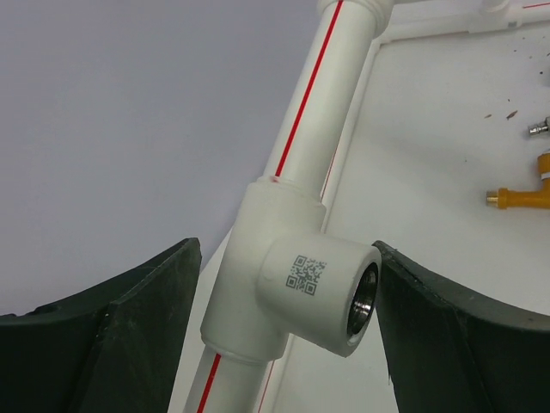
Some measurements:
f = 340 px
Straight-line distance, the tee socket at <322, 292> to the orange-gold faucet at <516, 196> (inches)? Answer in a sentence. Answer: As the crow flies, the tee socket at <322, 292> to the orange-gold faucet at <516, 196> is 16.2 in.
Which one is more in the foreground, the orange-gold faucet at <516, 196> or point <275, 205>? Answer in a sentence. Answer: Depth-wise, of the orange-gold faucet at <516, 196> and point <275, 205>, the nearer is point <275, 205>.
What distance separates the tee socket at <322, 292> from the camera (inches)? Answer in a sentence. Answer: From the viewpoint of this photo, the tee socket at <322, 292> is 4.1 in away.
Point <438, 244> is how far from the camera (inches)? Answer in a sentence. Answer: From where the picture was taken, point <438, 244> is about 17.8 in away.
